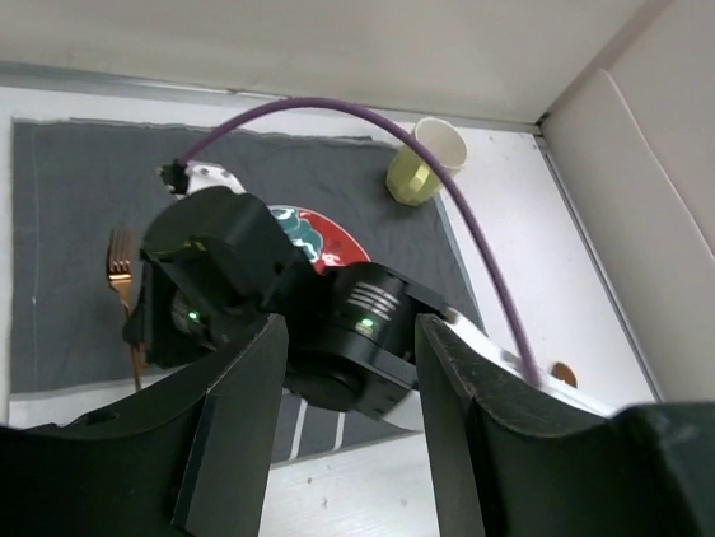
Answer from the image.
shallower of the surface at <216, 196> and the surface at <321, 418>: the surface at <216, 196>
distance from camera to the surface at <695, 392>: 0.761 metres
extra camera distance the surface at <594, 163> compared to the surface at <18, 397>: 0.459 metres
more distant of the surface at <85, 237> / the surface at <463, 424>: the surface at <85, 237>
